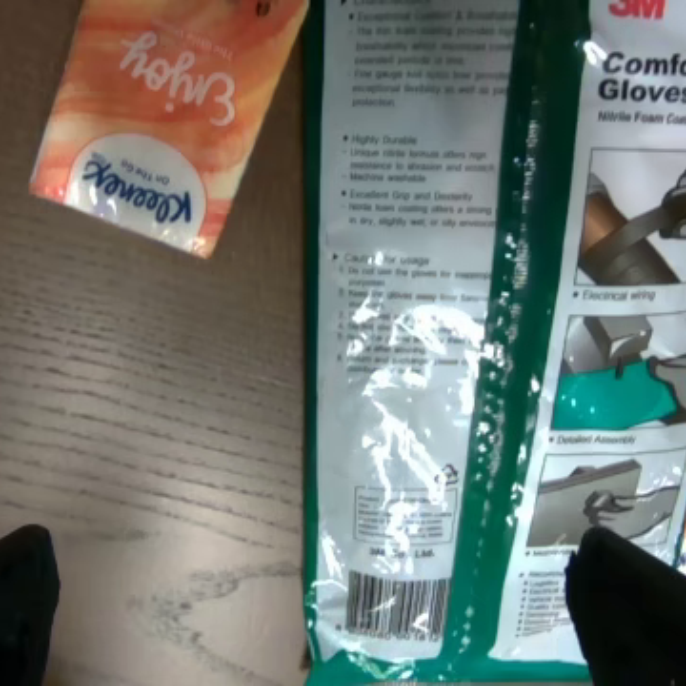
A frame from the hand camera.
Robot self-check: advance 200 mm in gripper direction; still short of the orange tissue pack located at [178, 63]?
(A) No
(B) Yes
A
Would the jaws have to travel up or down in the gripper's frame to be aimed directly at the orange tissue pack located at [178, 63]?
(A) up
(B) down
A
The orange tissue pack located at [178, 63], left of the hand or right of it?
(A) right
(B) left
B
